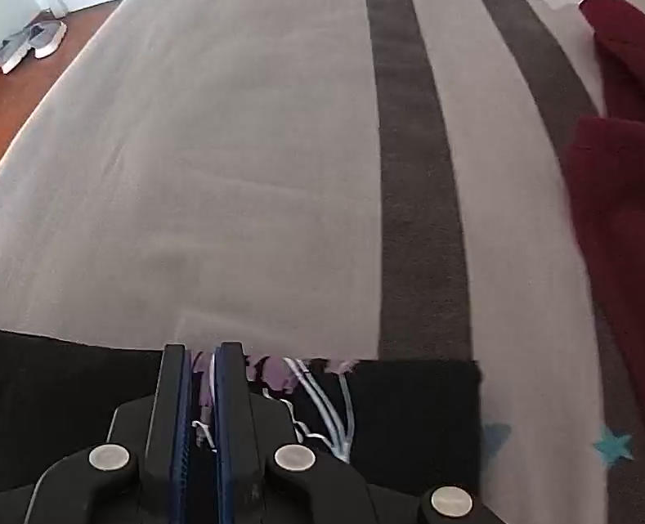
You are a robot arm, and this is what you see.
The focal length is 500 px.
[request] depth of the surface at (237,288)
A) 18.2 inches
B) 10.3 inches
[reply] B) 10.3 inches
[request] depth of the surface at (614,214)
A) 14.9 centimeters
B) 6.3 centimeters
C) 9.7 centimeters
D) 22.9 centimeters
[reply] D) 22.9 centimeters
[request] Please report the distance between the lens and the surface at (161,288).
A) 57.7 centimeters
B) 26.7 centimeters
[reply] B) 26.7 centimeters
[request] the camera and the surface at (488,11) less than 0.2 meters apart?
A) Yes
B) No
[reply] B) No
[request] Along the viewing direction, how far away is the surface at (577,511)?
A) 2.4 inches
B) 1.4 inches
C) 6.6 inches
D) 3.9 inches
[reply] C) 6.6 inches
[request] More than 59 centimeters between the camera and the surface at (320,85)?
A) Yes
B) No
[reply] B) No
